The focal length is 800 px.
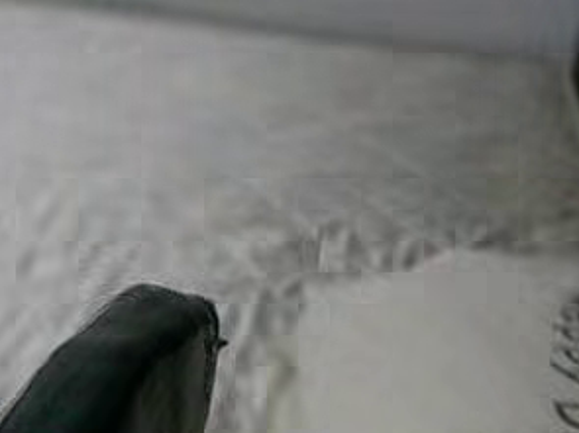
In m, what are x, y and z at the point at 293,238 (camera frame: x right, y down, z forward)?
(0.006, 0.022, 0.793)

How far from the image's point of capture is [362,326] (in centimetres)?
49.3

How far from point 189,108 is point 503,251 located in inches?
17.73

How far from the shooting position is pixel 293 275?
2.424 ft

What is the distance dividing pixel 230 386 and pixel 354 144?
42.1 centimetres

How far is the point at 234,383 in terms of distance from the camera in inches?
24.42

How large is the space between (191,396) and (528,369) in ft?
1.12

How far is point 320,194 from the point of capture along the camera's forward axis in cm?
86.2

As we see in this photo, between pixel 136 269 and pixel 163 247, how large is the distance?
3.9 centimetres

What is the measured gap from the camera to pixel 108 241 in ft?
2.57

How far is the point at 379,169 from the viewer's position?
2.979 feet

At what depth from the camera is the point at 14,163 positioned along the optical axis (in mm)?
909

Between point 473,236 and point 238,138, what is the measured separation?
12.47 inches

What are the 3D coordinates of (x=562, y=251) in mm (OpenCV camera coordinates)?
(275, 35, 777)

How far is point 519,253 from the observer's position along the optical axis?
77.4cm

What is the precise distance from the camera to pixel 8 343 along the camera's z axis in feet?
2.17

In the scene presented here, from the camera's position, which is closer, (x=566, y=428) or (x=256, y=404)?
(x=566, y=428)

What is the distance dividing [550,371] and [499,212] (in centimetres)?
45.5

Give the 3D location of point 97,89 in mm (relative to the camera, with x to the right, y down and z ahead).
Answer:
(-241, -161, 1072)
